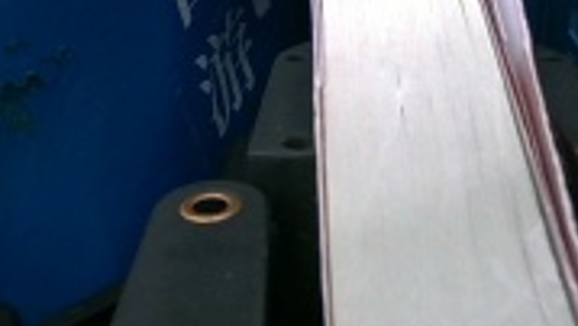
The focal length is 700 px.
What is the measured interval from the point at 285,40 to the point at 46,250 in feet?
0.338

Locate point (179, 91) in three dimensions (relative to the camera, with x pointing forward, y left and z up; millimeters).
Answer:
(142, 21, 14)

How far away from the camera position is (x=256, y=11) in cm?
16.9

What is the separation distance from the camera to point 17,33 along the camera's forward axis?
9.5 cm

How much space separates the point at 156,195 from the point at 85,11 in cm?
4.1

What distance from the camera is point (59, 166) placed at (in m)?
0.105

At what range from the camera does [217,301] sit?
0.208 feet

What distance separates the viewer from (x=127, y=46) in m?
0.121

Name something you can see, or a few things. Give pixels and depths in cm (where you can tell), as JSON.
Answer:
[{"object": "upright book", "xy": [447, 263]}, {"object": "blue-covered book", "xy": [92, 101], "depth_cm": 11.2}]

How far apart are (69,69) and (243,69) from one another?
6.8cm

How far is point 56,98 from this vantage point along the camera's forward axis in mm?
104

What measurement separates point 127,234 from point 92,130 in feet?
0.061

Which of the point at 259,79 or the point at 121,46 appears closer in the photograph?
the point at 121,46

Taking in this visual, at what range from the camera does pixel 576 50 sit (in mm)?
217

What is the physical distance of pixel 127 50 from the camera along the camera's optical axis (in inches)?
4.76

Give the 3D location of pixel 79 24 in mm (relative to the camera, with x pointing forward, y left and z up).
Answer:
(107, 31, 21)
